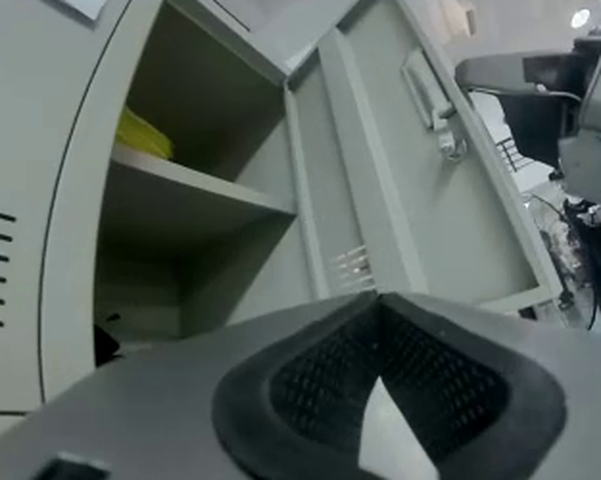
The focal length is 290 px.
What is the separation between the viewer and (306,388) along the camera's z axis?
0.08 metres

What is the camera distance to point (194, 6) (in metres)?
0.31

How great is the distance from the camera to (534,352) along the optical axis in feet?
0.20

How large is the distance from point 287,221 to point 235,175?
17.6 cm

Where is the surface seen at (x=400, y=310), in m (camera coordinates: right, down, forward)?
(0.033, 0.025, 0.099)

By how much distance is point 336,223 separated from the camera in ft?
1.23

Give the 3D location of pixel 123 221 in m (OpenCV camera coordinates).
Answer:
(-0.239, -0.014, 0.388)

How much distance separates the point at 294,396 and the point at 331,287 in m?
0.30

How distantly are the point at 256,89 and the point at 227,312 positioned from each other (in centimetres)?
39.2

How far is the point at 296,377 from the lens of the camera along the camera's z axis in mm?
79

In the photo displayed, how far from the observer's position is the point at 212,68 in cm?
40.8

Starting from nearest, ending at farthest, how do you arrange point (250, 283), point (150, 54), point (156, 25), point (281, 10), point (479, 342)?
point (479, 342)
point (156, 25)
point (150, 54)
point (250, 283)
point (281, 10)

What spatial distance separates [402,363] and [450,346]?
3.2 centimetres

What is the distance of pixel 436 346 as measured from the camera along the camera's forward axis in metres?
0.08

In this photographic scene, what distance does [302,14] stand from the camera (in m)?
1.06

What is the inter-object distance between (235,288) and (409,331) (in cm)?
46.5

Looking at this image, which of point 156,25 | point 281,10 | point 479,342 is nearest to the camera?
point 479,342

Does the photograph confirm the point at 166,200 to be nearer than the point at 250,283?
Yes

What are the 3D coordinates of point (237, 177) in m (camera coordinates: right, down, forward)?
(-0.125, -0.117, 0.566)

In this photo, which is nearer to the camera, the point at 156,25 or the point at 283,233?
the point at 156,25

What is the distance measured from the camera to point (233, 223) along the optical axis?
46.7 cm

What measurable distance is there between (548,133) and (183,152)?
2.149 ft

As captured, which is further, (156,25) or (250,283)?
(250,283)
